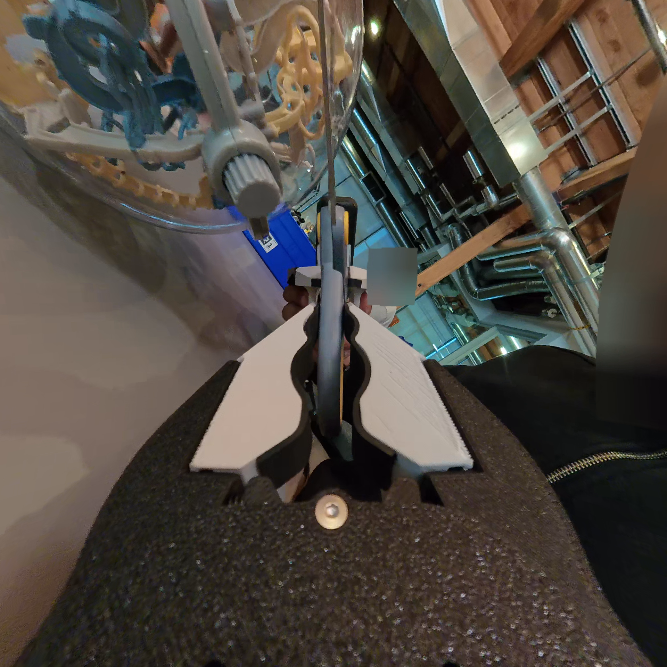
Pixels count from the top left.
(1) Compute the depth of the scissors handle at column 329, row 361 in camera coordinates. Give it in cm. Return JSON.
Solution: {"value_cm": 12.0}
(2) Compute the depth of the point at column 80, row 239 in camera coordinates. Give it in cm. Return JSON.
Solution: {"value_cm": 14.4}
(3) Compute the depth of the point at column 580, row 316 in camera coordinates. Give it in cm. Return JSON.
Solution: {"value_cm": 258.3}
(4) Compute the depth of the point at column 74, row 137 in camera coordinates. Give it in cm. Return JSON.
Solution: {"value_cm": 11.0}
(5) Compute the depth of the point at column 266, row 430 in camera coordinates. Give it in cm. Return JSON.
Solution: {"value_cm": 7.1}
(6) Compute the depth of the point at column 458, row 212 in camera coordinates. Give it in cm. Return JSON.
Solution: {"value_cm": 404.3}
